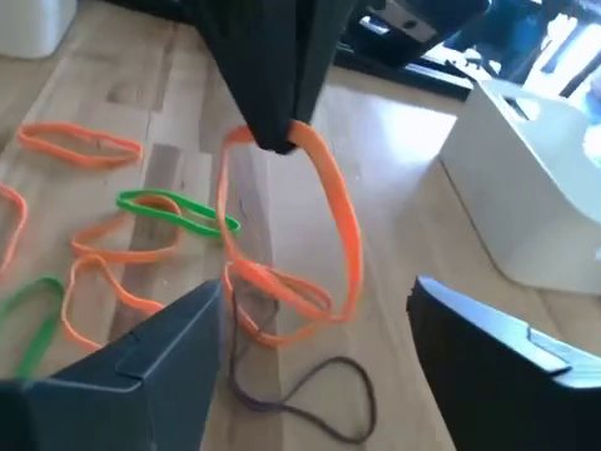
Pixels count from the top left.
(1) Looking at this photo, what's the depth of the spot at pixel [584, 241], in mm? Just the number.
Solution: 286
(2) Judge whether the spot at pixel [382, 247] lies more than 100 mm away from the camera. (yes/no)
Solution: yes
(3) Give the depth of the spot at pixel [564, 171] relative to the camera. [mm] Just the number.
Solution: 434
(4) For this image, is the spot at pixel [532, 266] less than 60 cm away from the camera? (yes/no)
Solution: yes
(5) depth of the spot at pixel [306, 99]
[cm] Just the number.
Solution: 11.8
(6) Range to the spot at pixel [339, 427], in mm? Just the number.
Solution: 205
